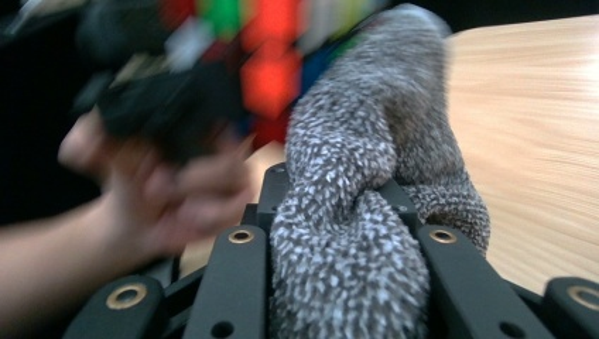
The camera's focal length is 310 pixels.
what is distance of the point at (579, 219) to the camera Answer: About 7.3 inches
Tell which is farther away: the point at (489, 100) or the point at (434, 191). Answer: The point at (489, 100)
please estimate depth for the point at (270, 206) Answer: About 3.3 inches
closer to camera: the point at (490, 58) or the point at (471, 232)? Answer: The point at (471, 232)
